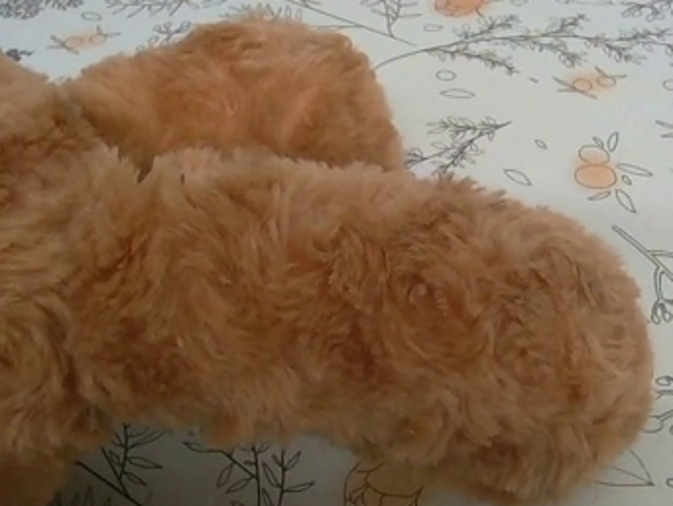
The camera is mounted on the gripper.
Where along the depth axis is the spot at (x=662, y=77), counting from the camera?
1: 267 mm
2: 1575 mm
3: 483 mm
4: 872 mm
1: 267 mm
Where along the depth axis is the spot at (x=298, y=213), counting from the camera?
1: 211 mm
2: 79 mm
3: 129 mm
3: 129 mm
Where along the depth axis is the spot at (x=160, y=473), counting from the camera?
1: 328 mm
2: 184 mm
2: 184 mm
Where along the depth axis is the spot at (x=213, y=231), counting from the camera?
1: 68 mm
2: 241 mm
3: 128 mm
3: 128 mm
Where along the depth axis is the spot at (x=156, y=205), counting from the camera?
1: 257 mm
2: 129 mm
2: 129 mm
Where along the depth axis is the spot at (x=646, y=99), counting from the camera?
1: 82 mm
2: 463 mm
3: 260 mm
4: 146 mm
3: 260 mm
Give me the depth of the spot at (x=128, y=487).
1: 313 mm
2: 536 mm
3: 182 mm
3: 182 mm
